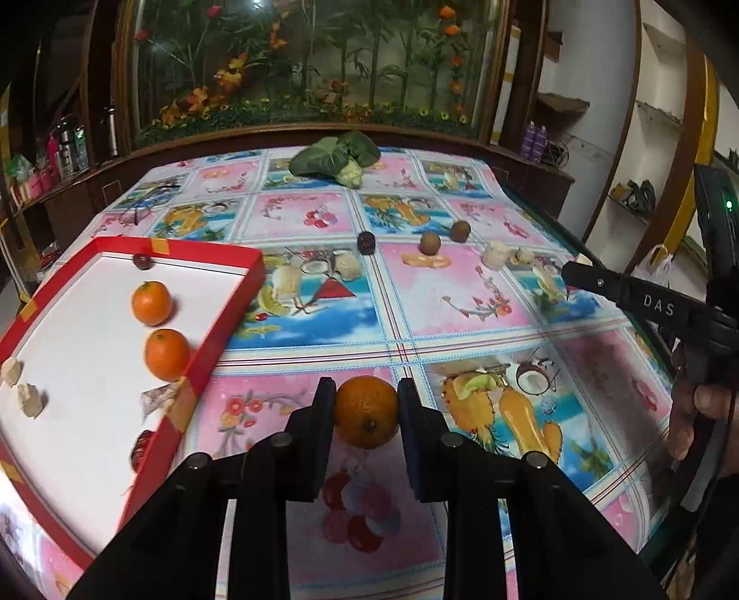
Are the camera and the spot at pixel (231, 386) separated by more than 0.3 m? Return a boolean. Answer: false
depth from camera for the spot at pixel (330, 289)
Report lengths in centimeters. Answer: 23.3 cm
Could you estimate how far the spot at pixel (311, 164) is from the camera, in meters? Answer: 0.398 m
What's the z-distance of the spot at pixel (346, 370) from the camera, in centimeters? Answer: 17.9 cm
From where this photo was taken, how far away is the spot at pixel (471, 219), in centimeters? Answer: 37.4 cm
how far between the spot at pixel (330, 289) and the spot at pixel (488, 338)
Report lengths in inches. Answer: 5.3 in
